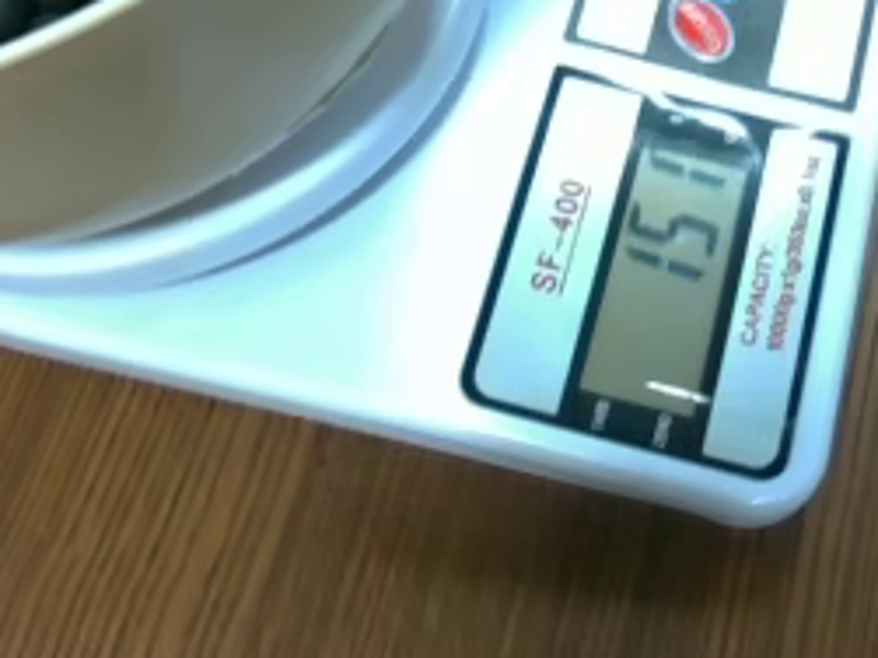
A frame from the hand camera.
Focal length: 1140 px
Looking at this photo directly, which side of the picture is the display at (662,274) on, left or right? right
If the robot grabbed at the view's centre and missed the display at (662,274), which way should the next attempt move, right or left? right
